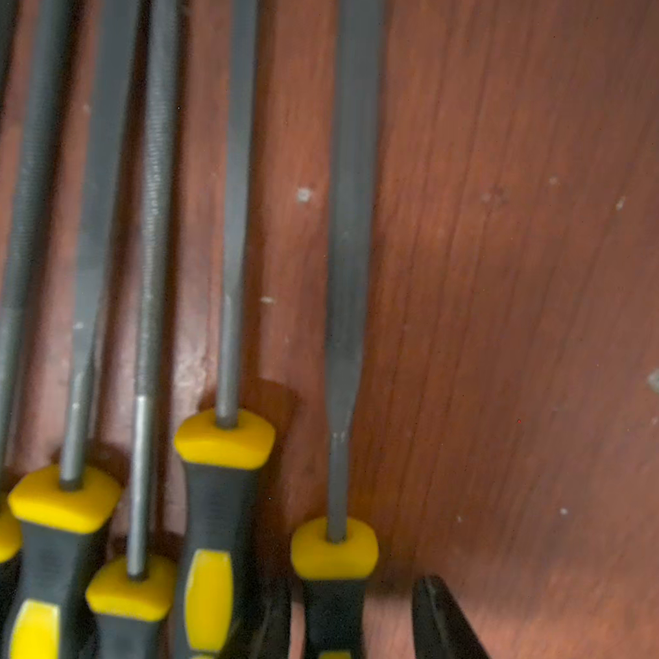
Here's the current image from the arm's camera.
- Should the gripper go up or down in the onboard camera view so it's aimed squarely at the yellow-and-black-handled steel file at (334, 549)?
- Up.
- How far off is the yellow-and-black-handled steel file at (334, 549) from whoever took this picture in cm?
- 9 cm.
